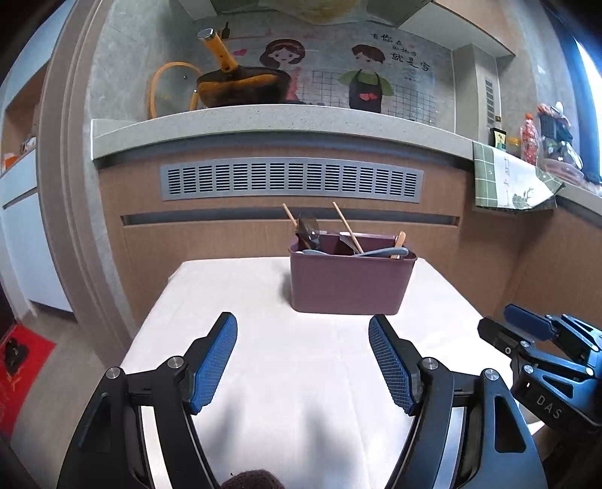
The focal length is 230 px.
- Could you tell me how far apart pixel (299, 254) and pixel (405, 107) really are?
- In the real scene, pixel (299, 254) and pixel (405, 107) are separated by 1.037 meters, point to point.
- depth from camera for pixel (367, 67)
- The range from the camera to pixel (367, 67) is 0.786 meters.
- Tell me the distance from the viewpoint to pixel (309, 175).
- Pixel (309, 175) appears at a camera distance of 0.456 meters.
